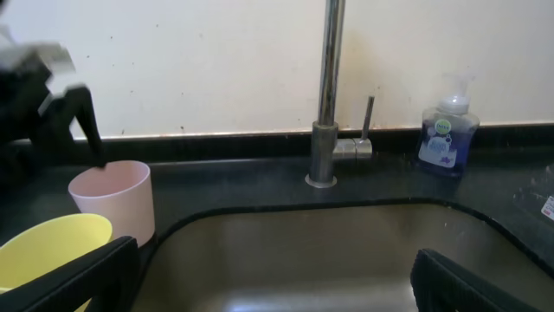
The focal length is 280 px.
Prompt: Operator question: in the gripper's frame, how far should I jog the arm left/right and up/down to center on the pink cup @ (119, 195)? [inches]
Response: left: 6.1 inches, down: 3.3 inches

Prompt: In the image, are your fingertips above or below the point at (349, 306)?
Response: above

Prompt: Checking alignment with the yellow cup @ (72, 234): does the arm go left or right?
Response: left

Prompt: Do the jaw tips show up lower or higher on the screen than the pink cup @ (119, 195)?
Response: lower

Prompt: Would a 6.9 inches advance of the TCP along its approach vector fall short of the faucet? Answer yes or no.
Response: yes

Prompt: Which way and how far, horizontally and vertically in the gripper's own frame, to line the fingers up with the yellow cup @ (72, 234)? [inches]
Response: left: 6.9 inches, down: 3.7 inches

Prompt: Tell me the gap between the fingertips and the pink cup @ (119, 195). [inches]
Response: 9.1 inches

